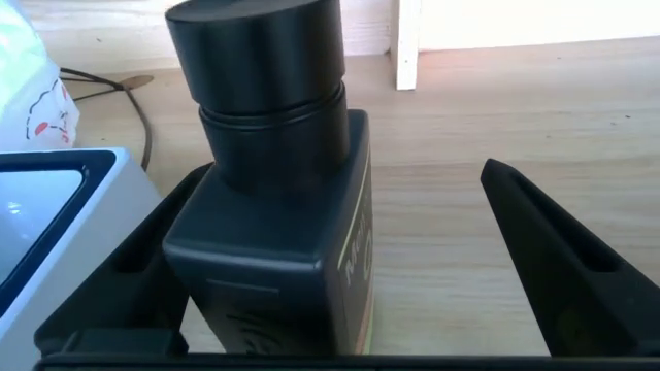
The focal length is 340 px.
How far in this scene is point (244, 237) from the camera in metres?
0.062

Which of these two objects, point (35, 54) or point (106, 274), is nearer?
point (106, 274)

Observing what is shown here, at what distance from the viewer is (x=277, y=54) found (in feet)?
0.175

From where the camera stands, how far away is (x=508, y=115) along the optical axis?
0.860 feet

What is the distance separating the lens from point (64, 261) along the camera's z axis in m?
0.123

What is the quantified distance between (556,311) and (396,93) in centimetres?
26.2

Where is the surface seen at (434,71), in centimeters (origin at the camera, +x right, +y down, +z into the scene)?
(10.5, -11.4, 33.6)

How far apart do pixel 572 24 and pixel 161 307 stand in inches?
16.78

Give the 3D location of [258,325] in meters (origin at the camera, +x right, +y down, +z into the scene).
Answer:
(-0.015, 0.030, 0.072)

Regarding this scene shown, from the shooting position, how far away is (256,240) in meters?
0.061

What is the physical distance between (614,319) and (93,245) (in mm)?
166

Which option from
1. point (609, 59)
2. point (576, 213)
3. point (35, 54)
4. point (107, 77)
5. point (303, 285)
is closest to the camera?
point (303, 285)

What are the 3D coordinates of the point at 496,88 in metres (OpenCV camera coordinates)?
(0.147, -0.086, 0.297)

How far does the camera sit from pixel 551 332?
0.084 meters

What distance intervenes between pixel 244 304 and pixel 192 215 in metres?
0.021

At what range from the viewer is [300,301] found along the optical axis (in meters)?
0.063

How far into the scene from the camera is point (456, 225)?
0.189m

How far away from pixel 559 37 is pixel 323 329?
1.336ft

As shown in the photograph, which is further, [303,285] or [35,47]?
[35,47]

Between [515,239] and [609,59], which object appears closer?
[515,239]

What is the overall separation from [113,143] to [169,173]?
0.094m

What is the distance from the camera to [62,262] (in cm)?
12.2

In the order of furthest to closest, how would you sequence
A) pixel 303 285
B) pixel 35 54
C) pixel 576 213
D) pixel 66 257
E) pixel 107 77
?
1. pixel 107 77
2. pixel 35 54
3. pixel 576 213
4. pixel 66 257
5. pixel 303 285
